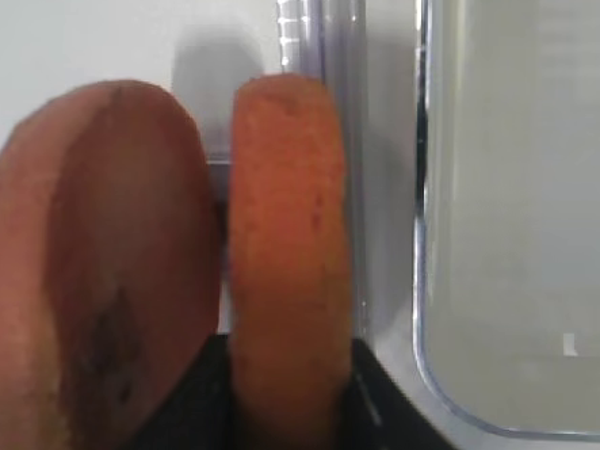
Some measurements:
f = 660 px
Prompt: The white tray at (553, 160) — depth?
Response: About 17.5 cm

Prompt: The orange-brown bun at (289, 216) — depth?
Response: About 9.3 cm

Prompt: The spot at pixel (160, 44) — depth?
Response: About 17.6 cm

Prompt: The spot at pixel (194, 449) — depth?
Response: About 8.1 cm

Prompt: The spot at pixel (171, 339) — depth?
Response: About 14.0 cm

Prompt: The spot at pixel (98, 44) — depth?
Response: About 17.7 cm

